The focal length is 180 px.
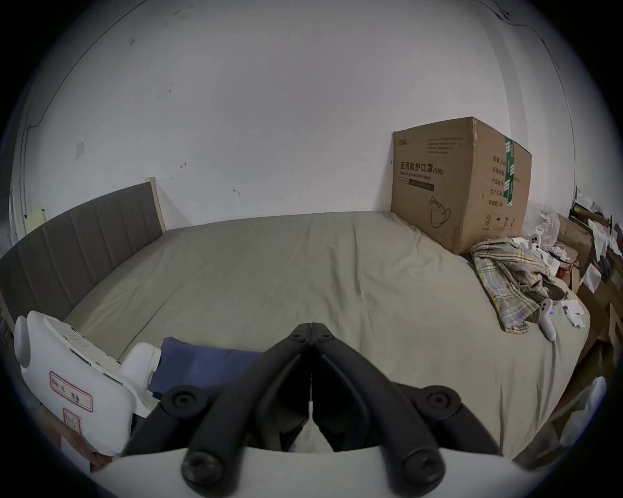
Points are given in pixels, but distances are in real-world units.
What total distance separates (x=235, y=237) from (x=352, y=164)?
2.419 ft

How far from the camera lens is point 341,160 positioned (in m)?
0.946

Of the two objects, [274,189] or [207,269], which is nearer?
[207,269]

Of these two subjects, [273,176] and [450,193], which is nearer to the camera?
[450,193]

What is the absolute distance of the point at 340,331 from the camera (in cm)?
30.4

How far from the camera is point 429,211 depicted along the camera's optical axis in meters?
0.691

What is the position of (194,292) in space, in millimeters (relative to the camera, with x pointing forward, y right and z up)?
(412, -307, -113)

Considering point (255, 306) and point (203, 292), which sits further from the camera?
point (203, 292)

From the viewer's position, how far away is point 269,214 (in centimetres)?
104.9

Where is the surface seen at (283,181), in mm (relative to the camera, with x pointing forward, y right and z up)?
(972, -157, 378)

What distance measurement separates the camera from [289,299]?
39.1 centimetres

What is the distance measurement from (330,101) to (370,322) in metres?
1.047

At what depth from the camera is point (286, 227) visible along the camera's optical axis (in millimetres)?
836

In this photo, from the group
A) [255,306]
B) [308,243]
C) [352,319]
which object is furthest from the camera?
[308,243]

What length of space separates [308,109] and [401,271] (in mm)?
916

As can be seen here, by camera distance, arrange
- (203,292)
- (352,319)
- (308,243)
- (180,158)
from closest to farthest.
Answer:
(352,319)
(203,292)
(308,243)
(180,158)

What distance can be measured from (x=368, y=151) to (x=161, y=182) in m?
1.298

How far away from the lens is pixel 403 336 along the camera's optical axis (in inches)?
11.08

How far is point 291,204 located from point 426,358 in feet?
3.162

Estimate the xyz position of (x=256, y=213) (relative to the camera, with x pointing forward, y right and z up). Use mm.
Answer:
(1039, -321, 211)

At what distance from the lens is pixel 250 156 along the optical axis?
894 mm

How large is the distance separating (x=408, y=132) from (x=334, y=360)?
104.7 centimetres

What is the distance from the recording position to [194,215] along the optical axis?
100.2 cm
